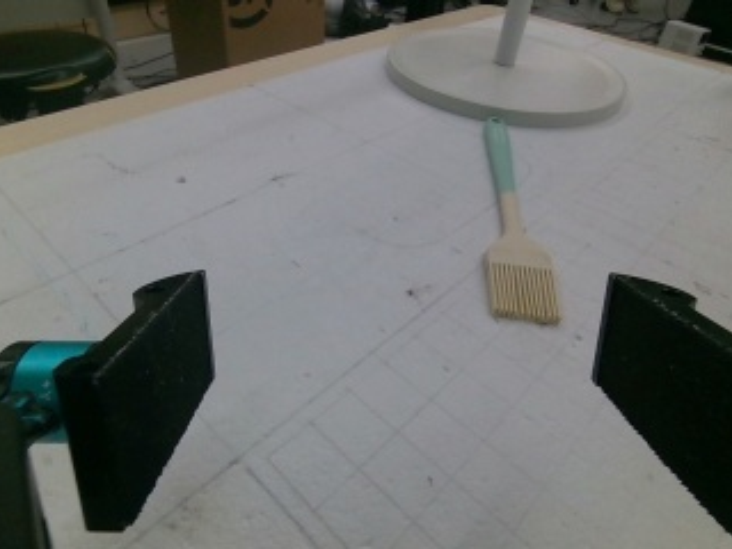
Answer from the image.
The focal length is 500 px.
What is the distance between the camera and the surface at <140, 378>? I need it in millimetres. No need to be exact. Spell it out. seventy-three millimetres
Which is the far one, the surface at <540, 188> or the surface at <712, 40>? the surface at <712, 40>
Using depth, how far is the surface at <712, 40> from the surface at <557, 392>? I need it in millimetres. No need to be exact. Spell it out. three thousand four hundred ninety-seven millimetres
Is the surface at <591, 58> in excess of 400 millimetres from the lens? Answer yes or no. yes
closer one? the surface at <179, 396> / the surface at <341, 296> the surface at <179, 396>
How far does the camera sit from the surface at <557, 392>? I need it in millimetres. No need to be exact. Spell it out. one hundred ninety-three millimetres
